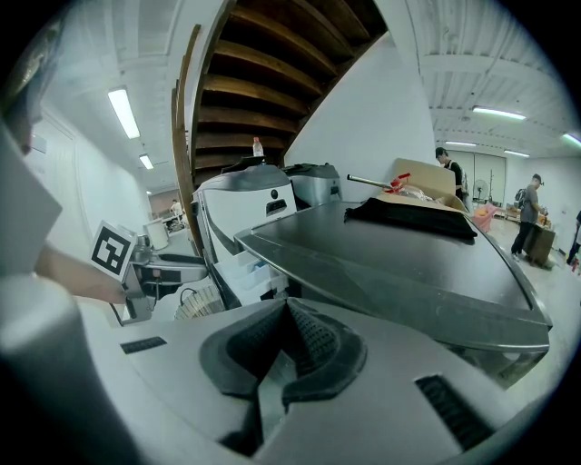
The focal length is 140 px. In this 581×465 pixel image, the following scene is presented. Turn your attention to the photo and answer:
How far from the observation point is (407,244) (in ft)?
0.65

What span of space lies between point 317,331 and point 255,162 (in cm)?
78.7

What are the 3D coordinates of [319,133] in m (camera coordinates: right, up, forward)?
(0.336, 1.128, 1.375)

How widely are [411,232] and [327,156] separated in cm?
149.7

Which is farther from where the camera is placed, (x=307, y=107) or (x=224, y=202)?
(x=307, y=107)

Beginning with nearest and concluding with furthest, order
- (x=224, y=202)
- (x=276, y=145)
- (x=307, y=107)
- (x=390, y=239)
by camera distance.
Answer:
1. (x=390, y=239)
2. (x=224, y=202)
3. (x=307, y=107)
4. (x=276, y=145)

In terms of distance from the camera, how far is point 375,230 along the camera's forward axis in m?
0.28

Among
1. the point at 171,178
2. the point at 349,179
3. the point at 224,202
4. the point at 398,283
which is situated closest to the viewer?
the point at 398,283

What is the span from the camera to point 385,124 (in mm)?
929

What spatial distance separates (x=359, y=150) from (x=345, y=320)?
1571mm

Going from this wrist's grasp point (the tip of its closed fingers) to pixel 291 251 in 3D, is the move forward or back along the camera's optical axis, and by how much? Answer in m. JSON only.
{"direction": "forward", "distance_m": 0.132}

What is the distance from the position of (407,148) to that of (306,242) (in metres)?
1.43

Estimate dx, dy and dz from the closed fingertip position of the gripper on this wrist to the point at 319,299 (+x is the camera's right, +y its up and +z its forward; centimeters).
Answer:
(4.0, -2.5, 3.7)

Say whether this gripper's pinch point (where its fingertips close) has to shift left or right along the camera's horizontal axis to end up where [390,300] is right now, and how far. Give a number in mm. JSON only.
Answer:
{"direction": "right", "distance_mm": 106}

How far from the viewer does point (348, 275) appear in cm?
15.7

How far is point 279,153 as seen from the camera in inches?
72.32

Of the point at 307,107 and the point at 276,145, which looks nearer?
the point at 307,107

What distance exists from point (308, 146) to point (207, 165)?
1211mm

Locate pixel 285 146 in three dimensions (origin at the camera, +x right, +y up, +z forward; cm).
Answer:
(-6.2, 115.1, 171.1)

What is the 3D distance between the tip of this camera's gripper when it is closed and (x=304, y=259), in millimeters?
105

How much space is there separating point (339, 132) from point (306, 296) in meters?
1.64

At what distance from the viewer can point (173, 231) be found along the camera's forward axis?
4626mm

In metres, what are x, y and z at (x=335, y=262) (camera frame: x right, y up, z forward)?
(0.064, -0.046, 0.187)

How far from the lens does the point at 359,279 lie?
0.15 meters

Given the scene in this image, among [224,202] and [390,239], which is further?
[224,202]

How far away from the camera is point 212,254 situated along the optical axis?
0.82 metres

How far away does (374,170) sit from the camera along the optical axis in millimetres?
1182
